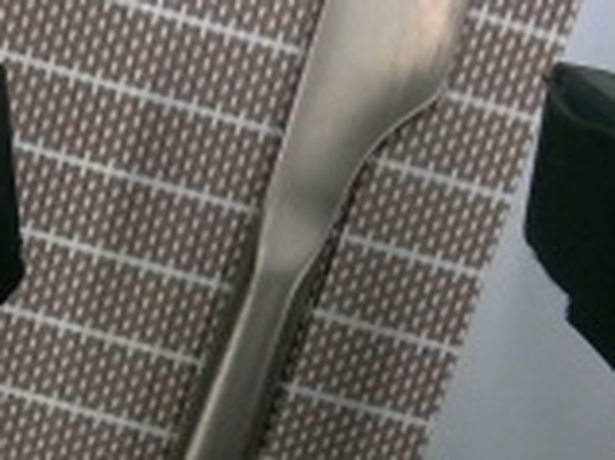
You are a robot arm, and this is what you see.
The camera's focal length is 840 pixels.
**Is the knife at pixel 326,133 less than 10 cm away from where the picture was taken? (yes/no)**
no

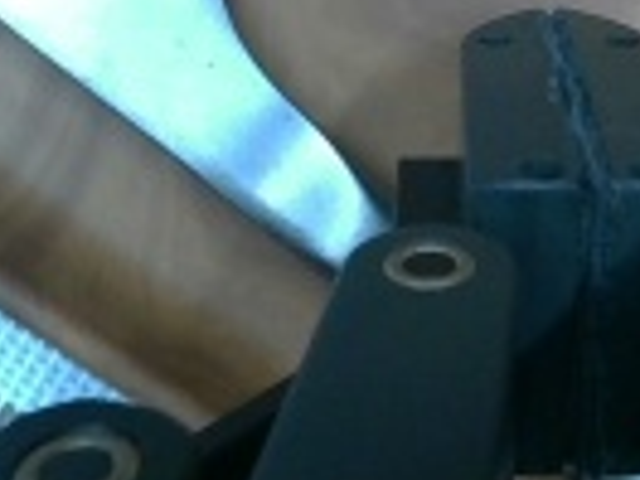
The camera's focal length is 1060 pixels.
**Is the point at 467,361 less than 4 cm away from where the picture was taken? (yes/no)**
no

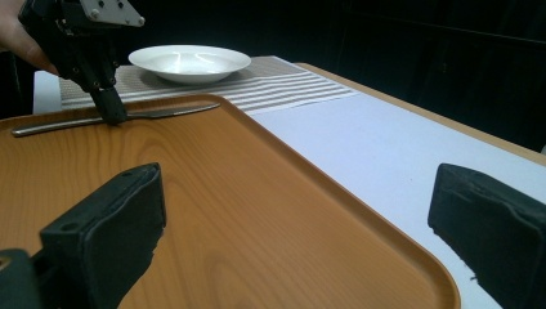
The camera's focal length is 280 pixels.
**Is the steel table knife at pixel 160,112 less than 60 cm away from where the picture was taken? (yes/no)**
yes

